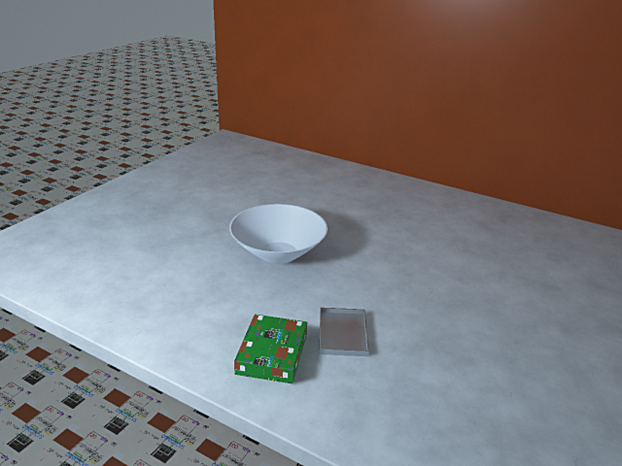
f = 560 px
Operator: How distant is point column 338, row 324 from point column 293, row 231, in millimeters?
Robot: 245 mm
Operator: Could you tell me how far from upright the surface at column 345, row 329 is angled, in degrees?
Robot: 90°
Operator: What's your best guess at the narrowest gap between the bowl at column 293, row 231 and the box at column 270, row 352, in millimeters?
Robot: 121 mm
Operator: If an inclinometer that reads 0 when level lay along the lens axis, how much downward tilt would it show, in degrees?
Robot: 30°
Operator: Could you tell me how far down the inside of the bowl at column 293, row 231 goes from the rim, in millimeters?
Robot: 52 mm
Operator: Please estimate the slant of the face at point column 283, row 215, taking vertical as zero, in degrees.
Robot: 41°
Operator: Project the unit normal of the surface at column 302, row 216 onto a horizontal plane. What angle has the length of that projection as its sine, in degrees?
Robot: 51°
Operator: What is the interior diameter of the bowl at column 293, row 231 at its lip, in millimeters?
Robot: 162 mm
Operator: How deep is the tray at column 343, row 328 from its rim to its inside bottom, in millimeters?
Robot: 8 mm
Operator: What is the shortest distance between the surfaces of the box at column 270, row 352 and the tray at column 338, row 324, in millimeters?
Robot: 18 mm
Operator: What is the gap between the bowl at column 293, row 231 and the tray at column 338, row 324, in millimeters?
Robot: 103 mm
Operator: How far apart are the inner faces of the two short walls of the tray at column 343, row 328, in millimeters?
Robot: 89 mm
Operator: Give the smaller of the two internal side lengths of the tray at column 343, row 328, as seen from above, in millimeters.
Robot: 64 mm
